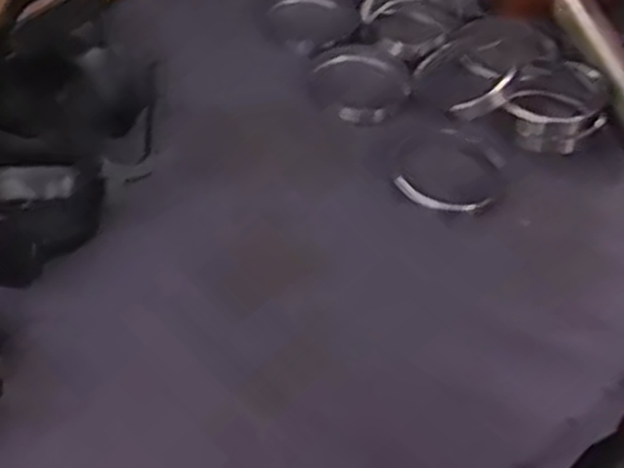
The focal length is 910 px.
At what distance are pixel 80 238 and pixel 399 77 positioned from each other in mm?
260

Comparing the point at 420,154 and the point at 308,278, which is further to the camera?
the point at 420,154

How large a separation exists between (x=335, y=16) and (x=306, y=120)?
0.12 m

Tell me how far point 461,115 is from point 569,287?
0.14 m

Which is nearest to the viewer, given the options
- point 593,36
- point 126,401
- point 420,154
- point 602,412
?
point 126,401

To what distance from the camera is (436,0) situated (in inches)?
27.54

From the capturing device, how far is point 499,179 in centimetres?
59.0

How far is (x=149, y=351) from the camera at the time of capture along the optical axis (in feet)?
1.59

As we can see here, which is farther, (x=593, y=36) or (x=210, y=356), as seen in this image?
(x=593, y=36)

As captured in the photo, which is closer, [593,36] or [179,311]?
[179,311]

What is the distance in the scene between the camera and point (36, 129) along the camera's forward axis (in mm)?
567

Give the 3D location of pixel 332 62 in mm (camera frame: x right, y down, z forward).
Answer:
(14, -123, 667)

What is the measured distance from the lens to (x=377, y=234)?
54.6 centimetres

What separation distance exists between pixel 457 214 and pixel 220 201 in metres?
0.14

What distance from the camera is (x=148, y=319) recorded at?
1.636ft

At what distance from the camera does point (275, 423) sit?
1.530 ft

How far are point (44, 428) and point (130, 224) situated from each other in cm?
13.9

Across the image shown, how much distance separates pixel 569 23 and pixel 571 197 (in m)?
0.15

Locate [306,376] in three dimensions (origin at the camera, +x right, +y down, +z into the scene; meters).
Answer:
(-0.003, 0.076, 0.487)

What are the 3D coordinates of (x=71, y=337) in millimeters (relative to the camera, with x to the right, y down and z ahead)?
(-131, 56, 486)

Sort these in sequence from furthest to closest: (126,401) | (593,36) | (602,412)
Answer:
1. (593,36)
2. (602,412)
3. (126,401)

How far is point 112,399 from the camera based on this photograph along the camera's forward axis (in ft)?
1.53

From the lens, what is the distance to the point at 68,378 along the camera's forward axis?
0.47 metres
